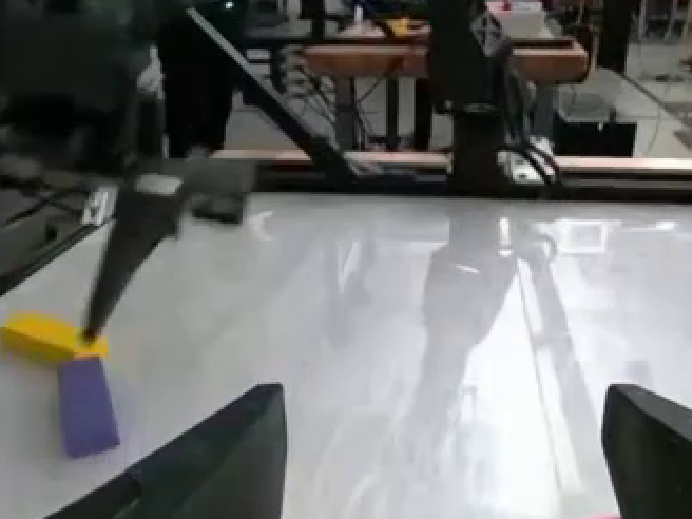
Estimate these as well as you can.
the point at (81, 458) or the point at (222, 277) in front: point at (81, 458)
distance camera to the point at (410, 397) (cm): 38.6
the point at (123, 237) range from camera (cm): 32.8
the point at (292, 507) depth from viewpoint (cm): 31.1
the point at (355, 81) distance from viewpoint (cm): 200.9
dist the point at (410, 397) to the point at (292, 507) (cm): 10.2
